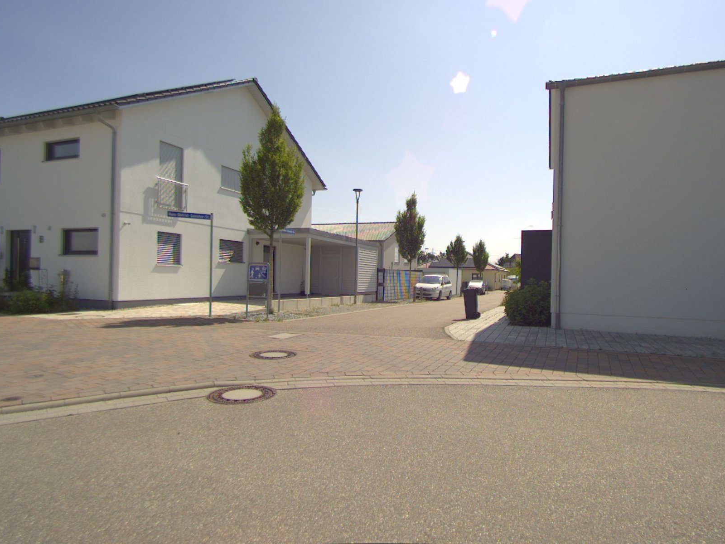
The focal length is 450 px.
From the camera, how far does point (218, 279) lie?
18566 mm

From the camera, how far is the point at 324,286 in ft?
79.4

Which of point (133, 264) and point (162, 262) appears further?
point (162, 262)

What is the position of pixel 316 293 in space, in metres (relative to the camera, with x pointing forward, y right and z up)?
(23.58, -2.42, -1.07)

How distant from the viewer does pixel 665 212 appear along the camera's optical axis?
1023 centimetres

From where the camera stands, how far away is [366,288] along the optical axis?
978 inches

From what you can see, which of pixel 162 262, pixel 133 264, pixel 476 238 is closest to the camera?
pixel 133 264

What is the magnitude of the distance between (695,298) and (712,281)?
528 millimetres

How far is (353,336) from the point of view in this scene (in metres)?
9.22

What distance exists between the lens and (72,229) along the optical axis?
612 inches

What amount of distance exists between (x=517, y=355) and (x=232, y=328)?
6154 mm

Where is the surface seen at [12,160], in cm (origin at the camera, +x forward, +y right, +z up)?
(1662, -1250, 384)

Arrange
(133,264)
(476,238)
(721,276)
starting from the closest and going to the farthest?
(721,276), (133,264), (476,238)

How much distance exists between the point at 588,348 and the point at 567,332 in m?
2.12

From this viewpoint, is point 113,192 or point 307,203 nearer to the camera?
point 113,192

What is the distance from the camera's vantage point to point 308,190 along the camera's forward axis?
81.2 ft

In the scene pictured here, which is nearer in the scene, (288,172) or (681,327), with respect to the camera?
(681,327)

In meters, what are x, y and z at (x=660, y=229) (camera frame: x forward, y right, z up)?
(10.27, 7.09, 0.98)

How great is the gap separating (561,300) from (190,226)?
43.4 feet

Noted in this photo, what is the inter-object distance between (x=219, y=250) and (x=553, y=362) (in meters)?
15.0

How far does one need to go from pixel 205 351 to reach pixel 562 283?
8.54 m

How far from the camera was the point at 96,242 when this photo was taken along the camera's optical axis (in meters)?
14.8

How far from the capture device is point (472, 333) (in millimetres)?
9536
